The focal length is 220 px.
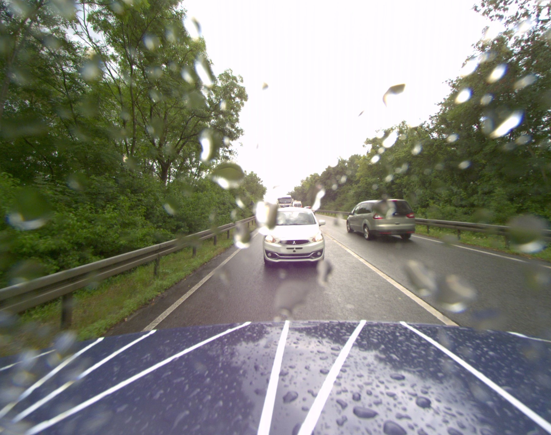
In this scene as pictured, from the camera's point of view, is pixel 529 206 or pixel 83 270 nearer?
pixel 83 270

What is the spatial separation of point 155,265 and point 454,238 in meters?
11.8

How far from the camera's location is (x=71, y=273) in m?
4.63

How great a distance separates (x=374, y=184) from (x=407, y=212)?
20244mm

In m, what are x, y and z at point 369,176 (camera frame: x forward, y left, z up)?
(26.51, -11.64, 4.97)

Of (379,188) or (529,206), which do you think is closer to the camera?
(529,206)

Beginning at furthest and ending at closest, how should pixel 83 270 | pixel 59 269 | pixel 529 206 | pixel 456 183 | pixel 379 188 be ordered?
pixel 379 188 > pixel 456 183 > pixel 529 206 > pixel 83 270 > pixel 59 269

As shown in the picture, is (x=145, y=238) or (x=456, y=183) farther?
(x=456, y=183)

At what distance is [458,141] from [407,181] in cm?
920

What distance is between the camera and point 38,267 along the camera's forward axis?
4.38m

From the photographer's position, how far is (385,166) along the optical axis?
2347 centimetres

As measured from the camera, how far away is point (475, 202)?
11.9 meters

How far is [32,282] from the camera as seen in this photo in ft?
13.6

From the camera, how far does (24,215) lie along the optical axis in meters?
3.96

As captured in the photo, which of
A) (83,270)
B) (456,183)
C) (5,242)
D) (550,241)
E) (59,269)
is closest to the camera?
(5,242)

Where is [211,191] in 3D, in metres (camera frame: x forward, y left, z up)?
(18.54, 5.16, 2.15)

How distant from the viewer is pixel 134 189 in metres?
8.15

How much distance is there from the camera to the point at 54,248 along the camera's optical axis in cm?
437

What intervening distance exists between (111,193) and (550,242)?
12794 millimetres

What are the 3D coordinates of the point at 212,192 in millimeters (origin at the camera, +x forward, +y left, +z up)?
(20983, 5689, 2355)

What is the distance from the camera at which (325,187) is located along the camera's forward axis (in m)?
45.7

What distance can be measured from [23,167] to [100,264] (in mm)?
6134

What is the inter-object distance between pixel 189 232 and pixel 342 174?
1696 inches
